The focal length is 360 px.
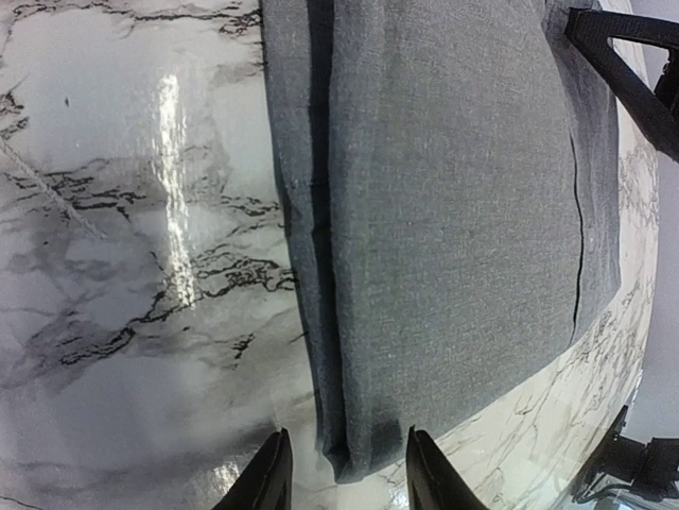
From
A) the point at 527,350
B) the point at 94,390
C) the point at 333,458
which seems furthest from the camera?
the point at 527,350

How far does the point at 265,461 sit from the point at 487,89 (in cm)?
12.5

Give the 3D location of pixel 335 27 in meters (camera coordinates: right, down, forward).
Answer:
(-0.003, -0.060, 0.078)

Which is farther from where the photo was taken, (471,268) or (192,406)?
(471,268)

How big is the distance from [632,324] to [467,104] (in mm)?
435

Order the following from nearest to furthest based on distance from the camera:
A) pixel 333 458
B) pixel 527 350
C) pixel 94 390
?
pixel 94 390 → pixel 333 458 → pixel 527 350

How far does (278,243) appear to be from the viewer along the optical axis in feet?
0.309

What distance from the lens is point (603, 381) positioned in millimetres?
297

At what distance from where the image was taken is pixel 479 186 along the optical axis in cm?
10.8

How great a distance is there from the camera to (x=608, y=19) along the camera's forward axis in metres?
0.101

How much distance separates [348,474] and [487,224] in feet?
0.321

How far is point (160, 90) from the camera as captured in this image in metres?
0.072

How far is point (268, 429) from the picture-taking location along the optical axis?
9.8cm

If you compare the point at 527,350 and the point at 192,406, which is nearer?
the point at 192,406

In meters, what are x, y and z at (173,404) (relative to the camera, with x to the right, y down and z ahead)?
(-0.045, 0.037, 0.082)

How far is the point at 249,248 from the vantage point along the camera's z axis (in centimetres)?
9.0

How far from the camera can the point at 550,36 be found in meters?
0.122

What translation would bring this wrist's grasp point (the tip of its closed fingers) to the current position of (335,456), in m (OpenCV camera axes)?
(-0.005, 0.013, 0.017)

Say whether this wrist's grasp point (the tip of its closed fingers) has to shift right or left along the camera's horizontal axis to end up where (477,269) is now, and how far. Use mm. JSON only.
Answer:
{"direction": "right", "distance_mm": 43}

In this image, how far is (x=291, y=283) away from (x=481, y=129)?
0.076m

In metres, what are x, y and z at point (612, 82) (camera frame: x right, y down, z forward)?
(0.117, -0.079, 0.114)

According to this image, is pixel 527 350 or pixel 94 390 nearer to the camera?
pixel 94 390

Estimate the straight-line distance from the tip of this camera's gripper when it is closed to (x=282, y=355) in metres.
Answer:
0.033

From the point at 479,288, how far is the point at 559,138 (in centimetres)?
8.1

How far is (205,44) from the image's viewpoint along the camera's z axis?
0.247ft

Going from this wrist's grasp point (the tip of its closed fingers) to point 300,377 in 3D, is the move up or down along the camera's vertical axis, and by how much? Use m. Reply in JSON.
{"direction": "up", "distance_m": 0.019}

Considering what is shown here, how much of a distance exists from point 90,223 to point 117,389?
41 mm
